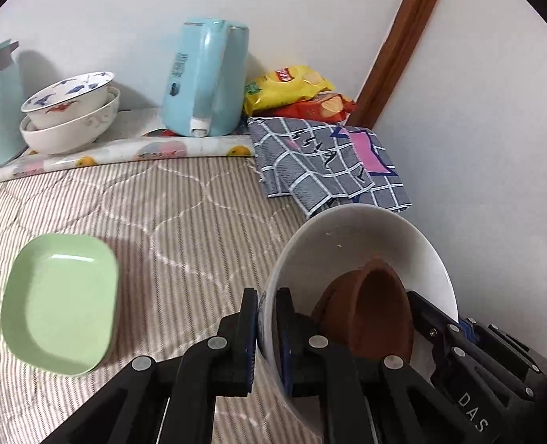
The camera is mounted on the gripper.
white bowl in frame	true
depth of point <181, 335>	0.206 metres
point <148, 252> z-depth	0.248 metres
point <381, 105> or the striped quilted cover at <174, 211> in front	the striped quilted cover at <174, 211>
